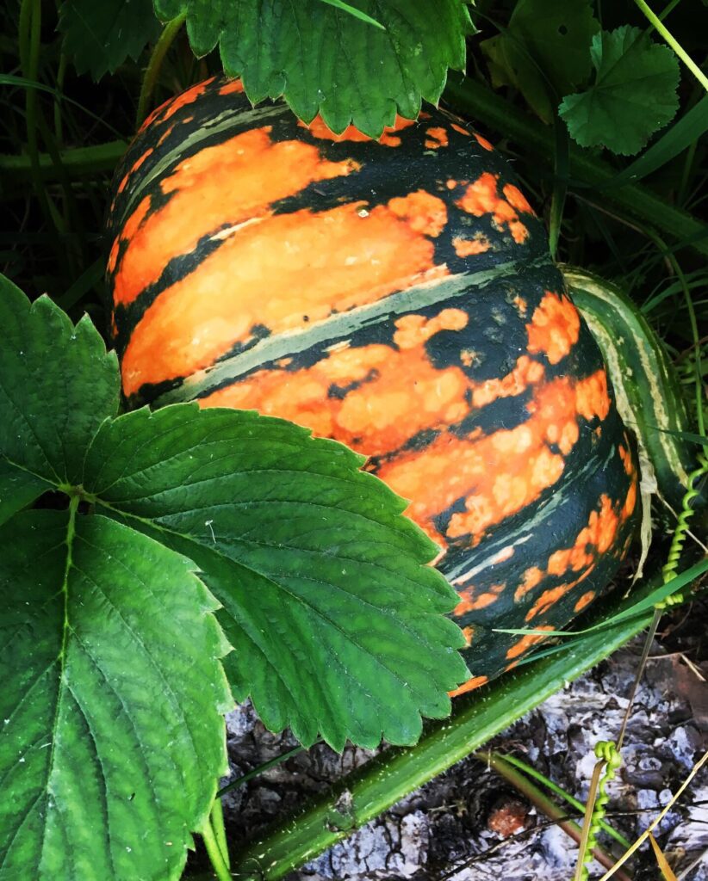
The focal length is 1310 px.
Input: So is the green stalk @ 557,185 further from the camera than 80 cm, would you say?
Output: no
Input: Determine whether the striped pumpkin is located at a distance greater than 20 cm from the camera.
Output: yes
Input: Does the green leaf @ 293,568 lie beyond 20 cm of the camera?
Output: yes
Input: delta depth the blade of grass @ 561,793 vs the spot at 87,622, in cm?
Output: 15.8 cm
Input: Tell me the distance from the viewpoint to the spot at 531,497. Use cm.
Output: 42.2 cm
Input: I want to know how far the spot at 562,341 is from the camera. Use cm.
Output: 42.8 cm
